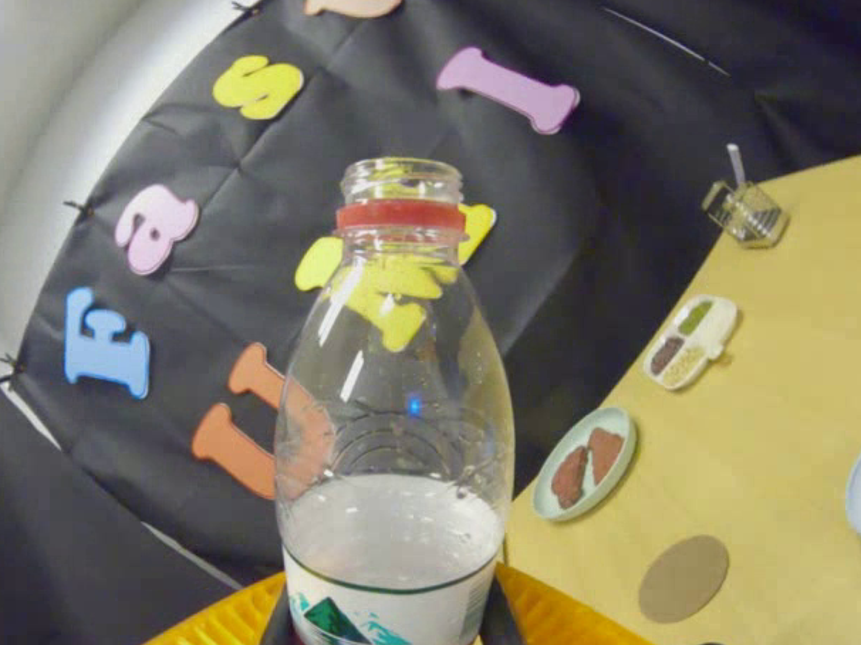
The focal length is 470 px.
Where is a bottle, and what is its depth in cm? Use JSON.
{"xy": [390, 459], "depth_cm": 9.0}
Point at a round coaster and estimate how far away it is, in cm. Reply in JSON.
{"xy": [684, 577], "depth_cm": 32.8}
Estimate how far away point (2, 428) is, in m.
0.98
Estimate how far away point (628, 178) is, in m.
0.71
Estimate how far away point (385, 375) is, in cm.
9.0
